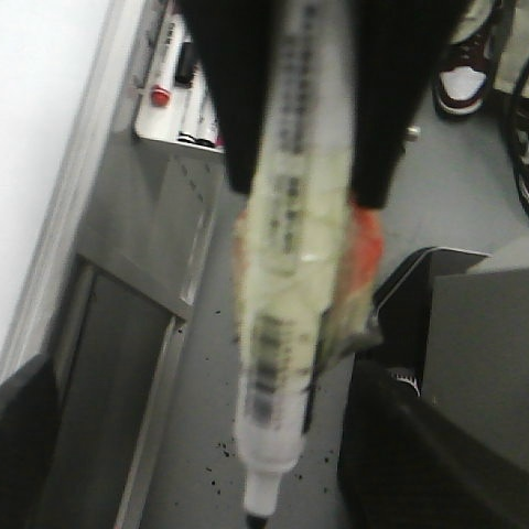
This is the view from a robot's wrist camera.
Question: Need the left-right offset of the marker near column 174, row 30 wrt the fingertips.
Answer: 0.018 m left, more or less.

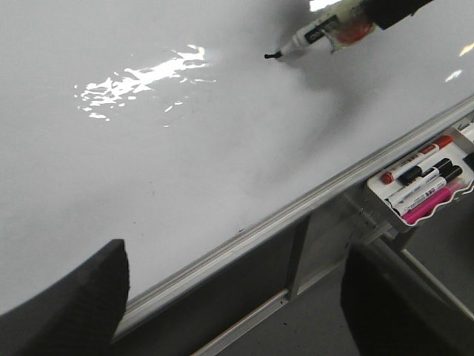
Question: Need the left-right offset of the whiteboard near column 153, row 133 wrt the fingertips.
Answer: 0.059 m left, more or less.

